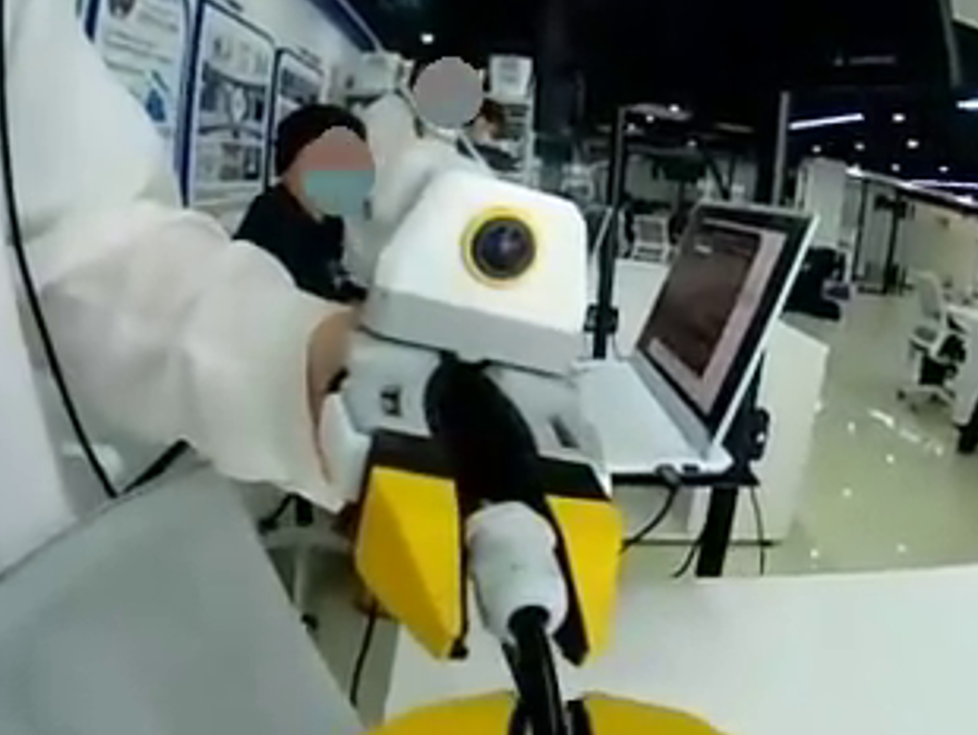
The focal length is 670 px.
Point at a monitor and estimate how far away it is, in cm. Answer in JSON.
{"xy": [717, 310], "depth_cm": 68.1}
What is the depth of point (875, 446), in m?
3.543
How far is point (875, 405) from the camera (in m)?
4.298
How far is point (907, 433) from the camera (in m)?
3.781
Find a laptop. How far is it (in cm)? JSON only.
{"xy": [660, 405], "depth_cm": 74.2}
